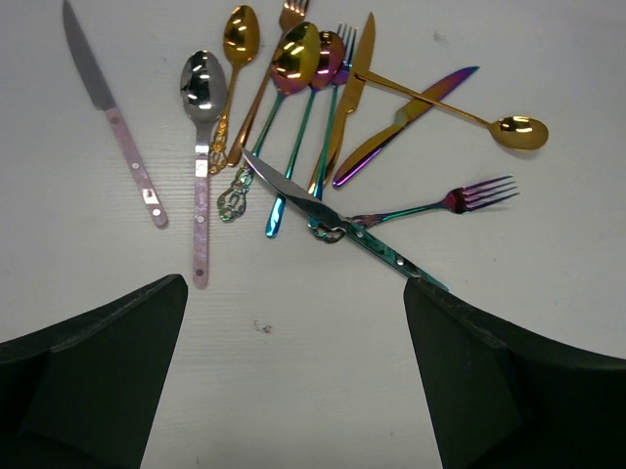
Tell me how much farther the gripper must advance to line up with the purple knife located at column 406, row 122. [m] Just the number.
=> 0.254
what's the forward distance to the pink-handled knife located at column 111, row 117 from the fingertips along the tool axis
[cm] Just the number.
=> 21.5
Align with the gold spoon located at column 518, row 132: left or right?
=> right
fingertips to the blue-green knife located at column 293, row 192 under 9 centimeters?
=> nope
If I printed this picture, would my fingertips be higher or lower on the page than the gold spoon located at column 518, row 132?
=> lower
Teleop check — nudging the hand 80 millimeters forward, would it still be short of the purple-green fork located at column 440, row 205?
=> yep
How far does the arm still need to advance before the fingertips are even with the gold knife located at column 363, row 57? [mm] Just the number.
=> 310
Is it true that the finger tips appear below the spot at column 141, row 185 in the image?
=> yep
